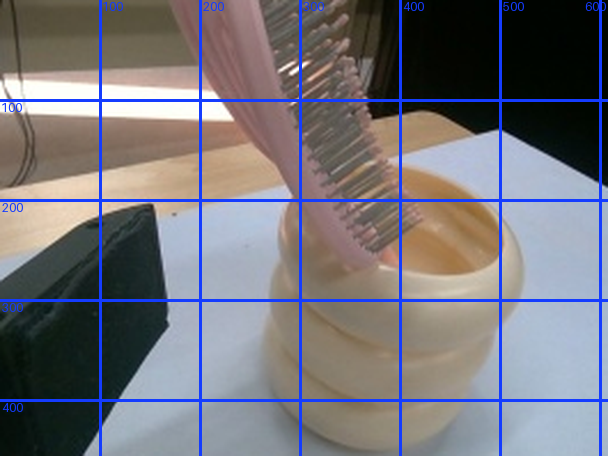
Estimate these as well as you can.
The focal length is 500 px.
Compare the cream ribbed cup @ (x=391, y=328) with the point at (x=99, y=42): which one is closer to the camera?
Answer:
The cream ribbed cup @ (x=391, y=328)
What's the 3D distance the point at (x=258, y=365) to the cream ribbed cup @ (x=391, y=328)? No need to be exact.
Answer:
Around 100 millimeters
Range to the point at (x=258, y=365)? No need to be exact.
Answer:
Around 253 millimeters
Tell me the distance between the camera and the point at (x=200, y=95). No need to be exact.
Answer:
Around 1934 millimeters
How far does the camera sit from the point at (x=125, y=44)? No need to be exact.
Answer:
Around 1394 millimeters
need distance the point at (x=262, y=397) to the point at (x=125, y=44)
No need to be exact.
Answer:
Around 1374 millimeters
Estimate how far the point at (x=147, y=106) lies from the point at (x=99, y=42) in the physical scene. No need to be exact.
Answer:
Around 518 millimeters
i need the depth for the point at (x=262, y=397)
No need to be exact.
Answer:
Around 239 millimeters
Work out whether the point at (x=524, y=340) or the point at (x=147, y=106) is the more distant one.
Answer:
The point at (x=147, y=106)
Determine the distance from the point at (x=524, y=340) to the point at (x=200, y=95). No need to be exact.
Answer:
Around 1819 millimeters
